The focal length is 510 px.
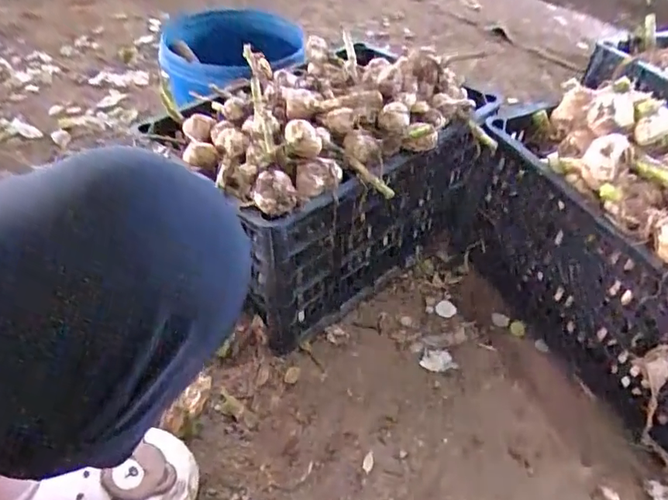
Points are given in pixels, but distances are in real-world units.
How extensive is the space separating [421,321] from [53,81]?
1.10 m

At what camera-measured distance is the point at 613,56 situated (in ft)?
3.27

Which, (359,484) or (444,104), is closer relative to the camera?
(359,484)

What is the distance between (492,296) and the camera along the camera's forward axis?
775 millimetres

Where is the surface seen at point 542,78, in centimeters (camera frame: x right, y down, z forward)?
(60.0, -49.3, 147.5)

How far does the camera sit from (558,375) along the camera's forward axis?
709 millimetres

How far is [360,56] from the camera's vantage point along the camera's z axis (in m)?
0.83

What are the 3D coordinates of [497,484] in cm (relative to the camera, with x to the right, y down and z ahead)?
(18.7, 26.7, 58.5)

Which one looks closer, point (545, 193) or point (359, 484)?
point (359, 484)

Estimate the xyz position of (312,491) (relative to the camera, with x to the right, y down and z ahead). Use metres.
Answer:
(-0.024, 0.268, 0.570)

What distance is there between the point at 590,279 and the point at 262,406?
0.44m

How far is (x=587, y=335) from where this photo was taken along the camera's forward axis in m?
0.67

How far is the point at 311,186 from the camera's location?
56.7 cm

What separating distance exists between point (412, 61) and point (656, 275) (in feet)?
1.38

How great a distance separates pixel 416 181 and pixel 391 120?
109mm

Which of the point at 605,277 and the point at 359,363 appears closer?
the point at 605,277

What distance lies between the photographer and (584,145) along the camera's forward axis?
0.63 meters

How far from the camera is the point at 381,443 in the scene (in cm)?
60.2

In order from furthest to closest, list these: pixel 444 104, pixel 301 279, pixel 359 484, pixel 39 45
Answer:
pixel 39 45 → pixel 444 104 → pixel 301 279 → pixel 359 484

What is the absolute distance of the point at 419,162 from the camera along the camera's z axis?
668 millimetres

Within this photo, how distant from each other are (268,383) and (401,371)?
0.17 metres

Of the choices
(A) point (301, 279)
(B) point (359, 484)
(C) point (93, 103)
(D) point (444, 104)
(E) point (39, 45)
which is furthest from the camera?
(E) point (39, 45)

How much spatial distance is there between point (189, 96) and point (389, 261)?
400mm
